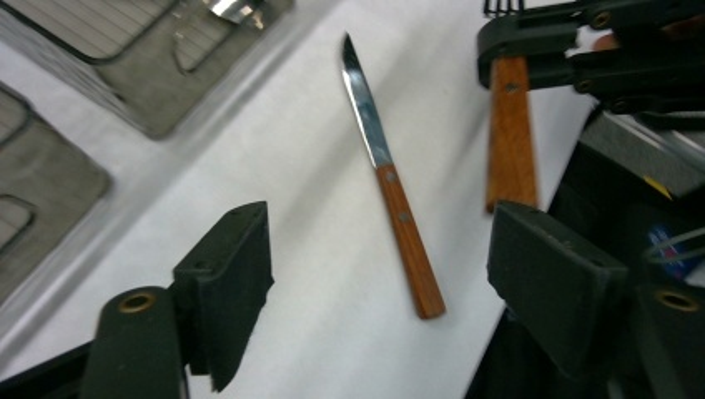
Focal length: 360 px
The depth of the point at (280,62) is 25.6 centimeters.
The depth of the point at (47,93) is 22.0 centimeters.
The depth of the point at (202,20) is 18.8 centimeters.
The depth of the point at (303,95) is 25.1 centimeters.
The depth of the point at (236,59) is 24.3 centimeters.
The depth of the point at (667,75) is 17.2 centimeters.
